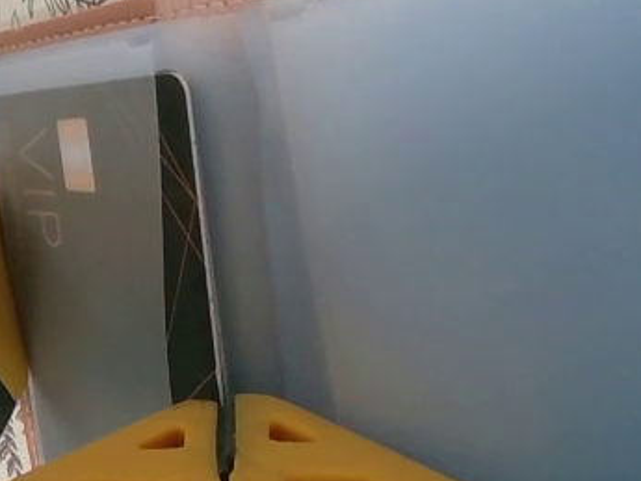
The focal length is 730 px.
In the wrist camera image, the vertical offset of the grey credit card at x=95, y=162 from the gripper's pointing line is 2.4 cm up.
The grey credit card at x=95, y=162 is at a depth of 11.1 cm.
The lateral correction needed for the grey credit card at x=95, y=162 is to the left.
